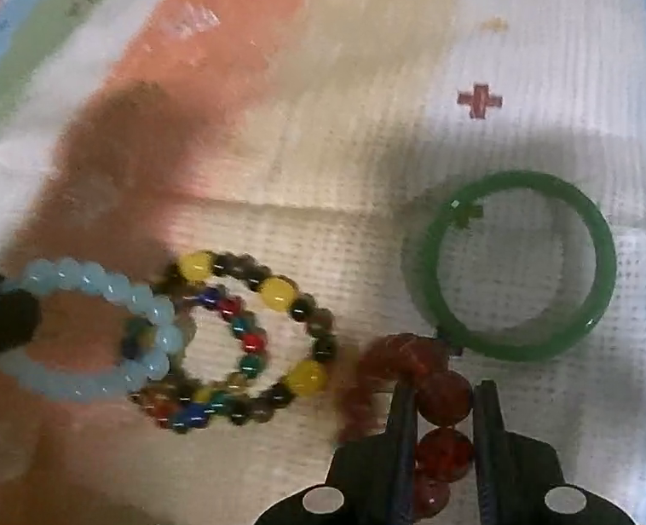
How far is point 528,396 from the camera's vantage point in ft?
0.544

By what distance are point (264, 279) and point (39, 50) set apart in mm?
304

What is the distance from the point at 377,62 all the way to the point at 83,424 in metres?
0.218

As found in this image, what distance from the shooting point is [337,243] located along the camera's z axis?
21.2 centimetres

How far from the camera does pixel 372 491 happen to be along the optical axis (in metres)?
0.084

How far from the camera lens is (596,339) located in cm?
16.6

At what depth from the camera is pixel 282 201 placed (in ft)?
0.747

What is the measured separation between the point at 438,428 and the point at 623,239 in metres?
0.118

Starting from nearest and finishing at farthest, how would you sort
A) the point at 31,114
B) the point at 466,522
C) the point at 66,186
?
the point at 466,522
the point at 66,186
the point at 31,114

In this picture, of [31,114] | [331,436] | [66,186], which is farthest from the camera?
[31,114]

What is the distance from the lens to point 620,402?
6.07 inches

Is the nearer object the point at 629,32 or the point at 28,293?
the point at 28,293

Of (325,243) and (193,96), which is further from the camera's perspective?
(193,96)

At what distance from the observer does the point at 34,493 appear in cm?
19.4

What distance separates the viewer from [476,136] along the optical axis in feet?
0.707

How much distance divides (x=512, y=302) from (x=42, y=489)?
21.6cm

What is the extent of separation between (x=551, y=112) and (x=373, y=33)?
4.20 inches

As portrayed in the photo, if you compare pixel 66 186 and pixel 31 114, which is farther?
pixel 31 114

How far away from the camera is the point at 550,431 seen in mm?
158

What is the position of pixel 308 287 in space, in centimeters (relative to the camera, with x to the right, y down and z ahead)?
(-0.6, 1.0, 20.8)

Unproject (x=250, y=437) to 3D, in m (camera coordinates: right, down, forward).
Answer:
(-0.029, 0.064, 0.188)

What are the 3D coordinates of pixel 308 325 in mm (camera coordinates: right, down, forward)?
(-6, 24, 201)

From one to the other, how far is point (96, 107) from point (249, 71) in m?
0.101
